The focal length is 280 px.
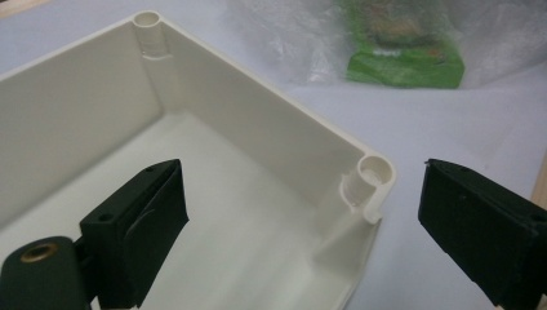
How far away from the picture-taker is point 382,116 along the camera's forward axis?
0.26 meters

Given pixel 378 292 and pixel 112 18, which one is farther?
pixel 112 18

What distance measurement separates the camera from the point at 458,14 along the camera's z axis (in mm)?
320

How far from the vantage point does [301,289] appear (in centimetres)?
17.5

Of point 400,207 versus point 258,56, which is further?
point 258,56

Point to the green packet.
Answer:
[403, 54]

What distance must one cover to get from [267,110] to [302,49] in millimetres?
158

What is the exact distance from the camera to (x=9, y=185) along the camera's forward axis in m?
0.17

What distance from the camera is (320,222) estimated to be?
0.633 ft

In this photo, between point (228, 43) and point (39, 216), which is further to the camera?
point (228, 43)

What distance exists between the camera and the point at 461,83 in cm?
29.8

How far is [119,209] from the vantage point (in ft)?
0.21

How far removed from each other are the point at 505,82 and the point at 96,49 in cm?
39.1

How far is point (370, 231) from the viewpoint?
12.7cm

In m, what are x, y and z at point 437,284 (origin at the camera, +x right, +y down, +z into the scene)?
(0.109, 0.086, 0.184)

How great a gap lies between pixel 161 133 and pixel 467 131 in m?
0.28

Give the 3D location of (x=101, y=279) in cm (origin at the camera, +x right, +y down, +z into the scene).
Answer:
(-4.0, 2.9, 6.4)

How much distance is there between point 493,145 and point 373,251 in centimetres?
16.7
